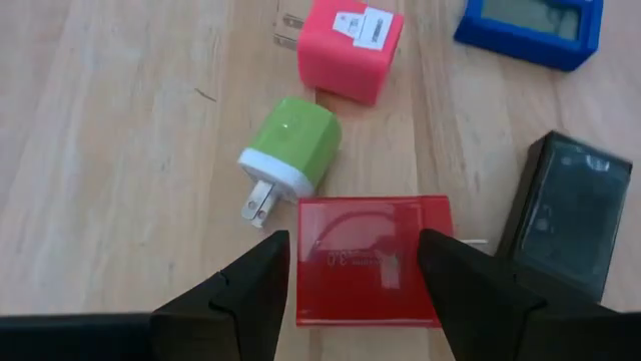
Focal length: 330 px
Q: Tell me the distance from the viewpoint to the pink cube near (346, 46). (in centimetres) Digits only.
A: 13
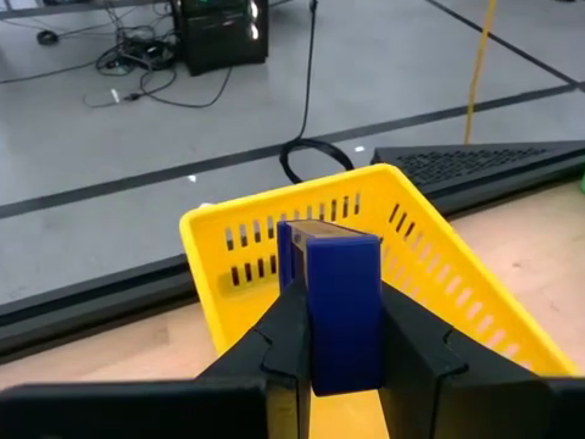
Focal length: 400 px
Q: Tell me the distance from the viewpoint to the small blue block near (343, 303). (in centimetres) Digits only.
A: 8
